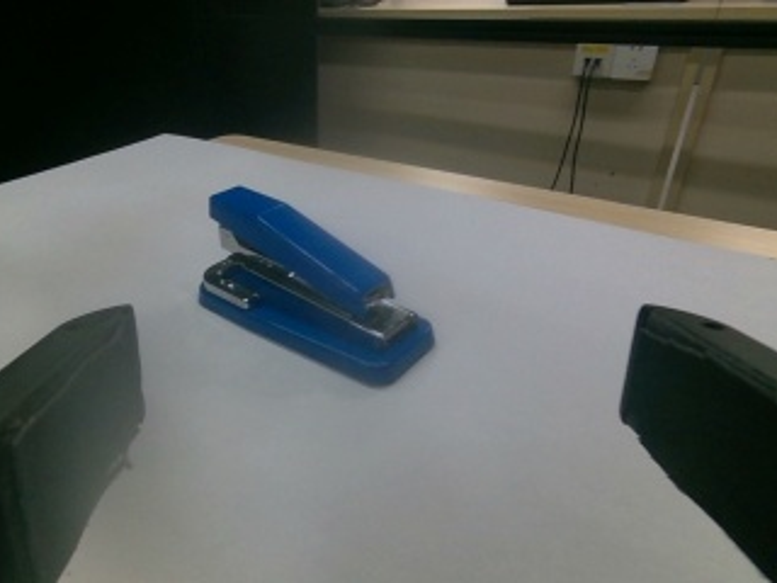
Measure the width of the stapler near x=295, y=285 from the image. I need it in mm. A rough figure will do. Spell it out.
Fifty-six millimetres

